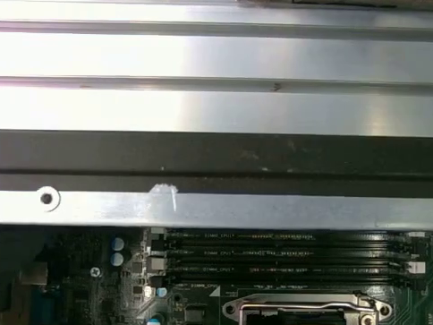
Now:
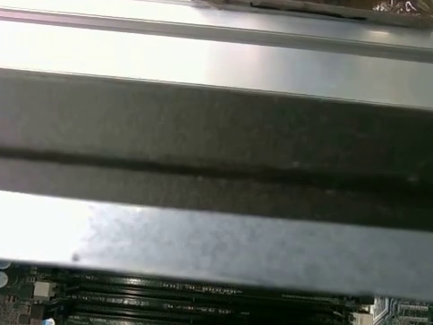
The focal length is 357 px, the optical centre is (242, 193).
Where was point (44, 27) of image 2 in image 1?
[108, 36]
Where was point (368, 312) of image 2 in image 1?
[420, 260]
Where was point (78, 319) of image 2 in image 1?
[181, 286]
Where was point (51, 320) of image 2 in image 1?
[163, 289]
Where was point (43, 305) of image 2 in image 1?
[159, 277]
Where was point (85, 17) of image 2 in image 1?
[144, 24]
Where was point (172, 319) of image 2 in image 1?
[259, 279]
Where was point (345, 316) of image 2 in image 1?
[402, 265]
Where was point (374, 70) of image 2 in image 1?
[405, 53]
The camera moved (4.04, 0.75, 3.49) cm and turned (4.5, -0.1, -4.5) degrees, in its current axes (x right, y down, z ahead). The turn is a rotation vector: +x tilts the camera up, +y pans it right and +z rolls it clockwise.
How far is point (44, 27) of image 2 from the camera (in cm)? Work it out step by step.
In image 1: (108, 36)
Lens distortion: small
With the camera's turn undone = (108, 36) rotated by (-4.5, 0.1, 4.5) degrees = (124, 59)
Shift in x = 124 - 44 = 80 px
Pixels from centre = 124 - 242 = -118 px
Depth = (focal length * move right - pixels from centre * move ahead) / shift = (357 * 4.04 - (-118) * 3.49) / 80 = (1442.28 - (-411.82)) / 80 = 1854.1 / 80 = 23.2 cm
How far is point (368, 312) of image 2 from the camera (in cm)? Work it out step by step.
In image 1: (420, 260)
Lens distortion: small
With the camera's turn undone = (420, 260) rotated by (-4.5, 0.1, 4.5) degrees = (417, 304)
Shift in x = 417 - 368 = 49 px
Pixels from centre = 417 - 242 = 175 px
Depth = (focal length * move right - pixels from centre * move ahead) / shift = (357 * 4.04 - 175 * 3.49) / 49 = (1442.28 - 610.75) / 49 = 831.53 / 49 = 17.0 cm
